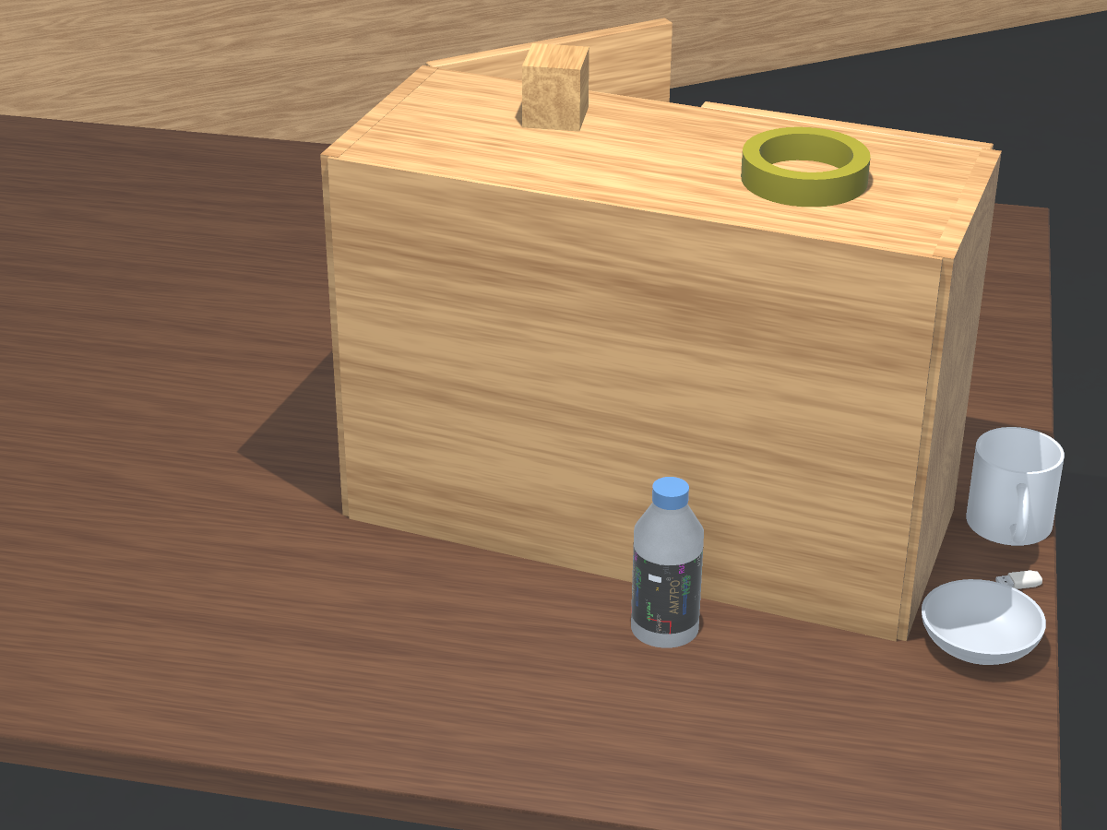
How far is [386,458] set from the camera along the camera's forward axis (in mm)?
1799

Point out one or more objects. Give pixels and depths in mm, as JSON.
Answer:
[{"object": "USB stick", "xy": [1021, 579], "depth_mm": 1760}, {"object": "bottle", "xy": [667, 568], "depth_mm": 1646}]

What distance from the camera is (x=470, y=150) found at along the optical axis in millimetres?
1673

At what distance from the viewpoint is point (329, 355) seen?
6.919 feet

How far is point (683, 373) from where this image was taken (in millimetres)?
1641

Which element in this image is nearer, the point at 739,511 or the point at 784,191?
the point at 784,191

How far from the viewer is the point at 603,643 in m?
1.70

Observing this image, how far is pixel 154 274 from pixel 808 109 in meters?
2.65

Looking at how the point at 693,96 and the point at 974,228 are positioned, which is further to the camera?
the point at 693,96

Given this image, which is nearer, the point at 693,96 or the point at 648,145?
the point at 648,145

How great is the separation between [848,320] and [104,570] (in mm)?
703

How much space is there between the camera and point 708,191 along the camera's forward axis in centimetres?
160.7

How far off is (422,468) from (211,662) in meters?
0.26

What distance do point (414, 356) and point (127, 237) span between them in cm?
73.8

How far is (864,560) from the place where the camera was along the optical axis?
1669 mm

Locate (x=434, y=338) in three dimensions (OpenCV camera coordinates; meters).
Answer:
(-0.102, -0.065, 1.713)

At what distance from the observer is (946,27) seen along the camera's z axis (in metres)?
5.01

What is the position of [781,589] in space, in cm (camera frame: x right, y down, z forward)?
(19.7, 15.1, 171.5)
